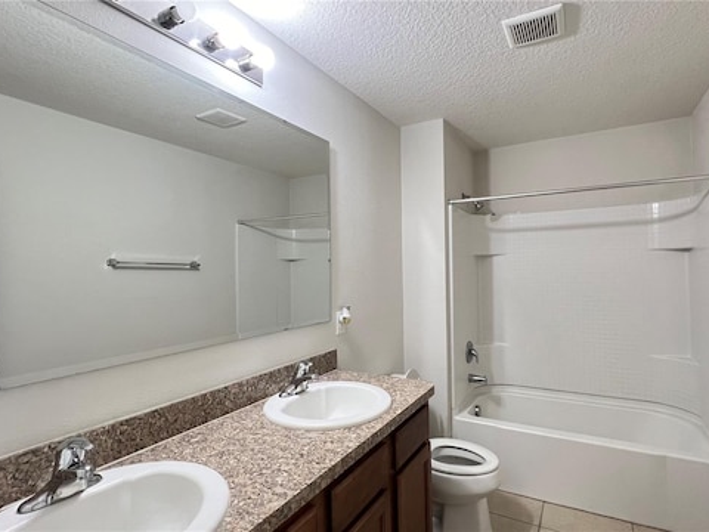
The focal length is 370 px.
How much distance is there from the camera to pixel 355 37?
1588 millimetres

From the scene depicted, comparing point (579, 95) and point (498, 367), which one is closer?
point (579, 95)

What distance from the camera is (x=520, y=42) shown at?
1.54 meters

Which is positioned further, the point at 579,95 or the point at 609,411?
the point at 609,411

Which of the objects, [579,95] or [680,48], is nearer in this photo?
[680,48]

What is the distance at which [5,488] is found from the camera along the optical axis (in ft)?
2.84

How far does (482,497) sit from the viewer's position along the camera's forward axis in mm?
1740

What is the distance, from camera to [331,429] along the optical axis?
1.17 meters

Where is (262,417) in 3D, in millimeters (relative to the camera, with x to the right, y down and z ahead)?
(-306, 517, 1311)

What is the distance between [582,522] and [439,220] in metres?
1.89

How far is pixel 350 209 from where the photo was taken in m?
2.02

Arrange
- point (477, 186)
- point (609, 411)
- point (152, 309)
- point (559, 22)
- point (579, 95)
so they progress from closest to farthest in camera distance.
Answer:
point (152, 309)
point (559, 22)
point (579, 95)
point (609, 411)
point (477, 186)

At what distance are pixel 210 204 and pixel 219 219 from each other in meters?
0.06

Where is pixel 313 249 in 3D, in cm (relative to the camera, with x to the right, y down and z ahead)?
(-18, -8, 178)

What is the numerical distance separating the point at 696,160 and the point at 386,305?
225cm

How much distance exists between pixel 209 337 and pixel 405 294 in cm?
148

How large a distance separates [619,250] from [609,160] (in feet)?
2.24

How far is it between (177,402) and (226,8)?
1.38m

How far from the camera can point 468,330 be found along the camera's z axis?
2.74 metres

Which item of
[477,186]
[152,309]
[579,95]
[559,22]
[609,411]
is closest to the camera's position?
[152,309]

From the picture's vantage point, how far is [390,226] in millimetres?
2407

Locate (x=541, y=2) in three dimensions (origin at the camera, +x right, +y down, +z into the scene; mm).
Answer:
(706, -990, 1327)

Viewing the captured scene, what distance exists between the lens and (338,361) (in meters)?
1.93
